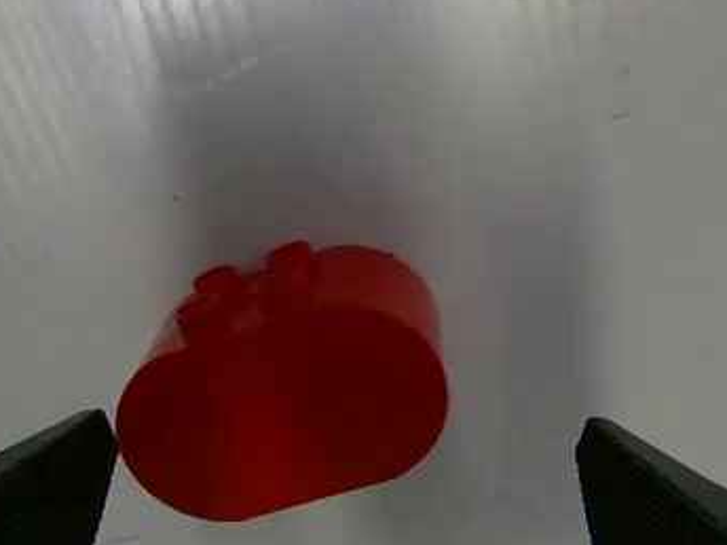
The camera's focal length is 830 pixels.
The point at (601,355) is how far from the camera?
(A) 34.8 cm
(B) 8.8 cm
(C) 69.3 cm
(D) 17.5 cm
(D) 17.5 cm
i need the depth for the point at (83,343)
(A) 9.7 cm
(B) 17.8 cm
(B) 17.8 cm
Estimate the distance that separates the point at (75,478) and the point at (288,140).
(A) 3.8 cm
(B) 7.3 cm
(B) 7.3 cm
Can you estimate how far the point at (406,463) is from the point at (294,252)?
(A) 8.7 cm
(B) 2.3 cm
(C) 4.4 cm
(C) 4.4 cm
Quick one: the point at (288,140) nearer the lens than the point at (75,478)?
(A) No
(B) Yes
(A) No
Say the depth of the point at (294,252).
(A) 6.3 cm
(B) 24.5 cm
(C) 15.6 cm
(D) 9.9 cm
(C) 15.6 cm
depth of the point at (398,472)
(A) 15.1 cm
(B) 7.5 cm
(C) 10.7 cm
(A) 15.1 cm
